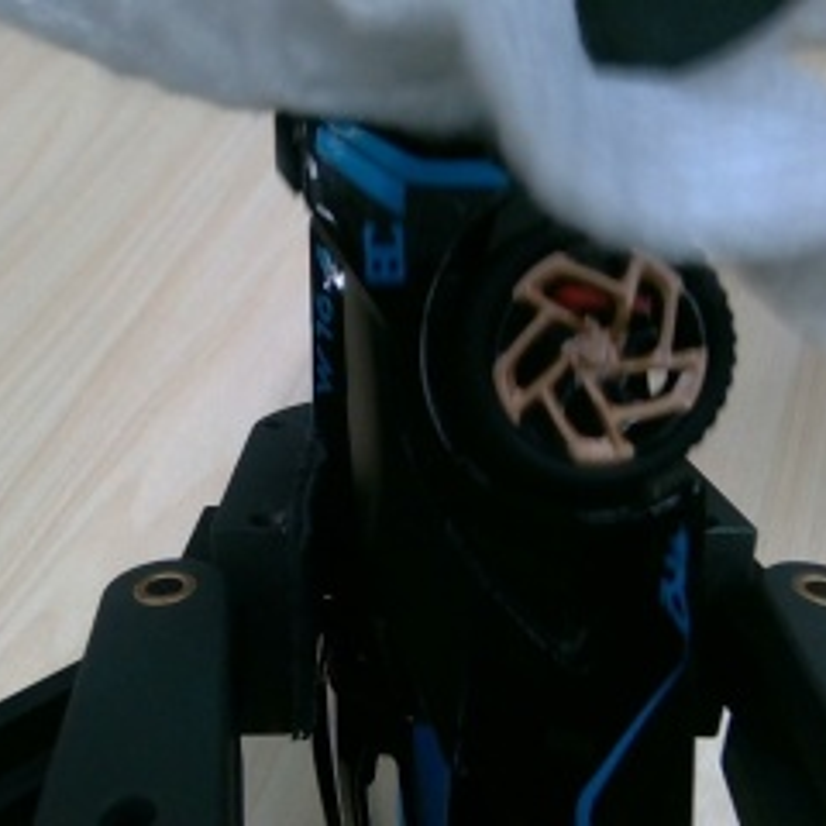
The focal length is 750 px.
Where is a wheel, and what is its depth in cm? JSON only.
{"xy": [576, 332], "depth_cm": 6.8}
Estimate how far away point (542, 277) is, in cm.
6.7
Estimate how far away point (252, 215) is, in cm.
24.6
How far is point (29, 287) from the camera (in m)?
0.241
